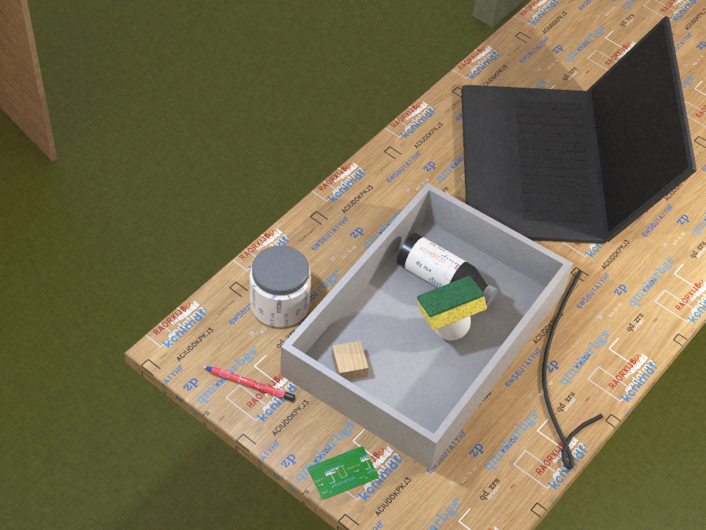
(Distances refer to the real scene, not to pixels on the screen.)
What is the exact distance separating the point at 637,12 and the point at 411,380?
3.016 ft

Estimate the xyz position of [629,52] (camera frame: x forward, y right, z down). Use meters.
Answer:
(2.208, 0.460, -0.354)

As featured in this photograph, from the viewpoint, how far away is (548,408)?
1.905 m

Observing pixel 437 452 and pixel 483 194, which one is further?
pixel 483 194

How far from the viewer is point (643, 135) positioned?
6.862 feet

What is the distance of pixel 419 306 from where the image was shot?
193.4cm

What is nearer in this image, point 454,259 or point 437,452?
point 437,452

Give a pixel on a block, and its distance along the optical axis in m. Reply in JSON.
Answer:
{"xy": [350, 361], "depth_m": 1.909}

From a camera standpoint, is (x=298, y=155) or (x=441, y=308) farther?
(x=298, y=155)

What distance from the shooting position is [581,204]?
6.990ft

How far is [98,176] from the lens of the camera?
3.005 m

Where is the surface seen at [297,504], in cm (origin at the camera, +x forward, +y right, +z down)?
(253.8, -10.6, 45.9)

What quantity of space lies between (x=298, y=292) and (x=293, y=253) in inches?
2.38

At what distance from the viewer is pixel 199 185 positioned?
300.4 cm

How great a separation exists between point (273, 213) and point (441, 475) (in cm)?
123.6

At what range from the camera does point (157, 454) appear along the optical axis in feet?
8.490

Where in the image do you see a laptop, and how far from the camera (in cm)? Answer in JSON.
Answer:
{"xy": [580, 147], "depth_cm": 220.3}

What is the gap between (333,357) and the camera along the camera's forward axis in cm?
192.8

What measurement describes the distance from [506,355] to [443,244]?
0.844 feet
